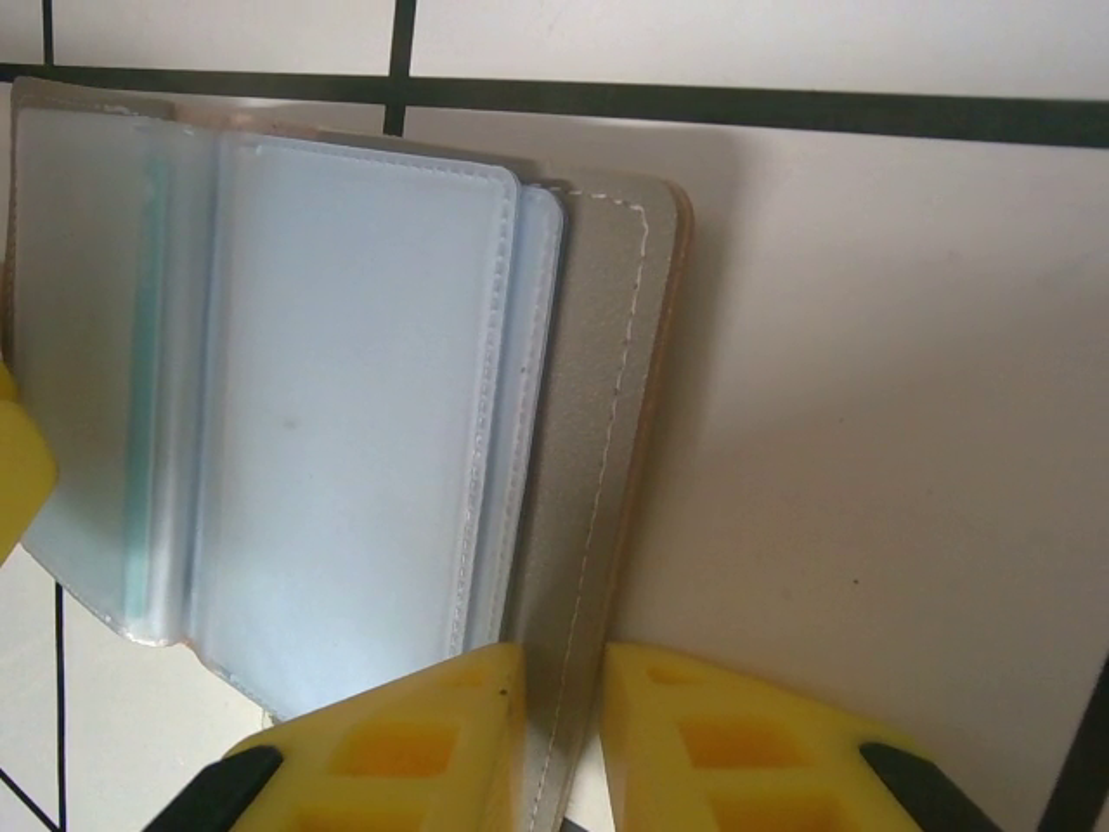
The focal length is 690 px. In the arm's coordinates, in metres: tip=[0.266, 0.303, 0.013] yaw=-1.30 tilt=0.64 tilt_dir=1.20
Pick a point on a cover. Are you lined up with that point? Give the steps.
Cover: pixel (598, 399)
Where the gripper would land, going straight down: (569, 676)
Error right in the image ≈ 0.007 m
Error up in the image ≈ 0.037 m
Image right, in the arm's axes = (cos(yaw), sin(yaw)) = (cos(-1.30), sin(-1.30)) = (0.267, -0.964)
Image up, in the arm's axes = (-sin(yaw), cos(yaw)) = (0.964, 0.267)
Move = error right × image right + error up × image up = 0.007 × (0.267, -0.964) + 0.037 × (0.964, 0.267) = (0.038, 0.003) m
Target = tip + move = (0.266, 0.303) + (0.038, 0.003) = (0.304, 0.306) m
Distance to move = √(0.038² + 0.003²) = 0.038 m
Lined up (within 0.02 m)? 0.038 ≥ 0.02, so no
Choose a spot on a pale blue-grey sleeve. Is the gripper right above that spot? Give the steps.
Pale blue-grey sleeve: pixel (349, 399)
Where the gripper would land, going straight down: (569, 676)
Error right in the image ≈ -0.031 m
Error up in the image ≈ 0.038 m
Image right, in the arm's axes = (cos(yaw), sin(yaw)) = (cos(-1.30), sin(-1.30)) = (0.267, -0.964)
Image up, in the arm's axes = (-sin(yaw), cos(yaw)) = (0.964, 0.267)
Move = error right × image right + error up × image up = -0.031 × (0.267, -0.964) + 0.038 × (0.964, 0.267) = (0.028, 0.040) m
Target = tip + move = (0.266, 0.303) + (0.028, 0.040) = (0.294, 0.343) m
Distance to move = √(0.028² + 0.040²) = 0.049 m
Lined up (within 0.02 m)? 0.049 ≥ 0.02, so no
